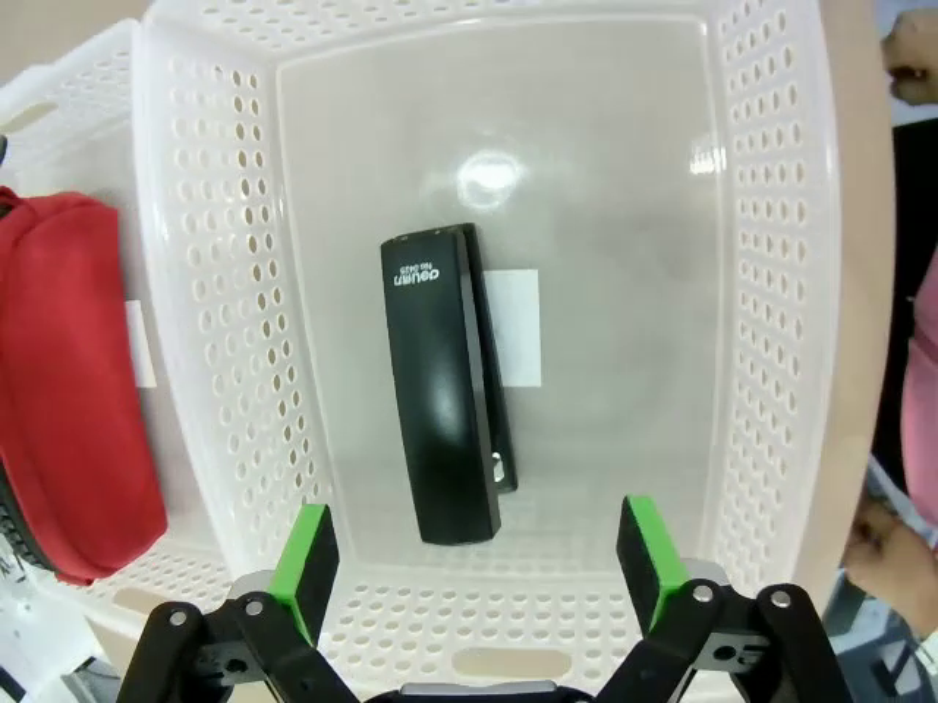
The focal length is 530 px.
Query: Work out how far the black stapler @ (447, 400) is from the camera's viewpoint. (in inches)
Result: I'd say 7.0 in.
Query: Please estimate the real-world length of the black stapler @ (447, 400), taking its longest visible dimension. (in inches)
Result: It measures roughly 4.4 in.
